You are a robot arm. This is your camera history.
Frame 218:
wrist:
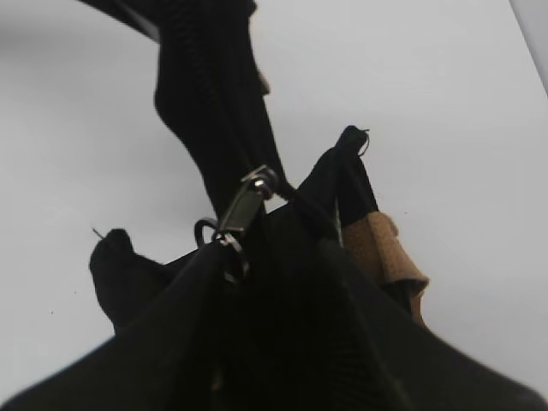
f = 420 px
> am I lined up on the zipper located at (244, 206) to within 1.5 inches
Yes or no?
yes
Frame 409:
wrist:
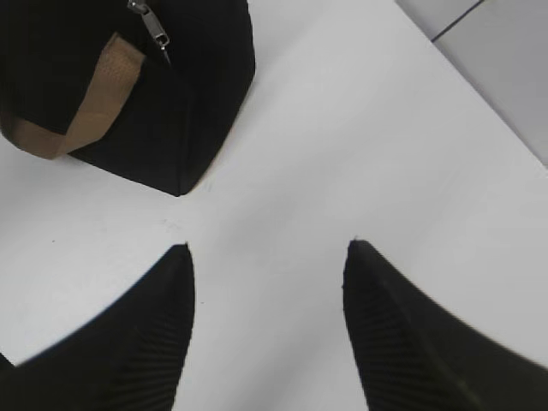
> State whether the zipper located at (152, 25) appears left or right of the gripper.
left
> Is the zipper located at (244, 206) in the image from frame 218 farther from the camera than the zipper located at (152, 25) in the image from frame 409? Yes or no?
no
